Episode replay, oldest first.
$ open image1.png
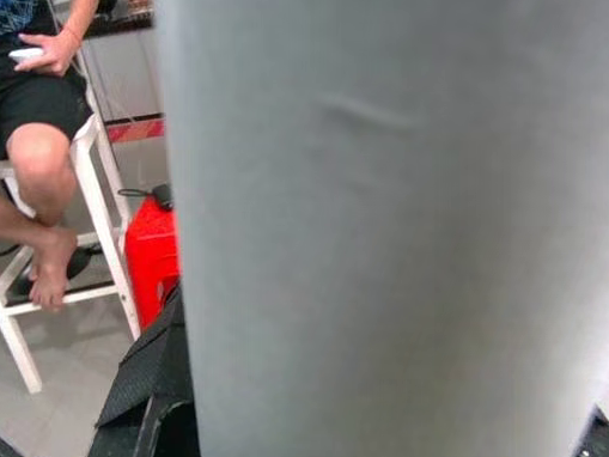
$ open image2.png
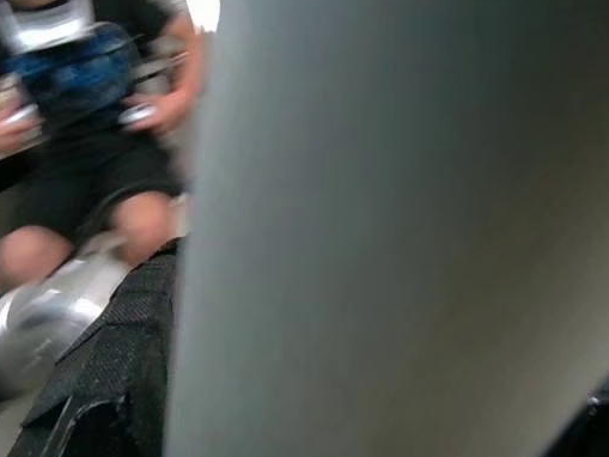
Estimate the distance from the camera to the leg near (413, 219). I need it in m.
Around 0.042m
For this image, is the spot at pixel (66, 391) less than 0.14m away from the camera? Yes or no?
Yes
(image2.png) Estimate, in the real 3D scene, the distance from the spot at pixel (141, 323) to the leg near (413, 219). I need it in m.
Around 0.044m
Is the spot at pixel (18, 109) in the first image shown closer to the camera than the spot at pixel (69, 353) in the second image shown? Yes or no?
No
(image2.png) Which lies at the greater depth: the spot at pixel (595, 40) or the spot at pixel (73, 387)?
The spot at pixel (73, 387)
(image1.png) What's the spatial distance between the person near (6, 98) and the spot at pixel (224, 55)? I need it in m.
Around 1.229m
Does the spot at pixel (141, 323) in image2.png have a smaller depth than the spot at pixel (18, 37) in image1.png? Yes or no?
Yes
